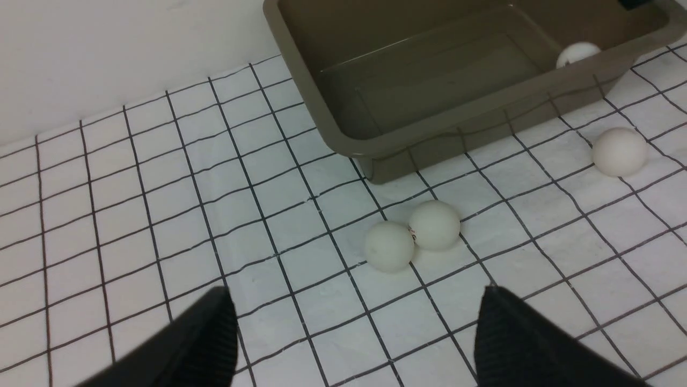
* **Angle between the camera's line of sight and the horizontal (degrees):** 54
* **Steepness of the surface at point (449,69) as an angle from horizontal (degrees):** 0
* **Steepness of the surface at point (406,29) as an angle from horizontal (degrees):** 77
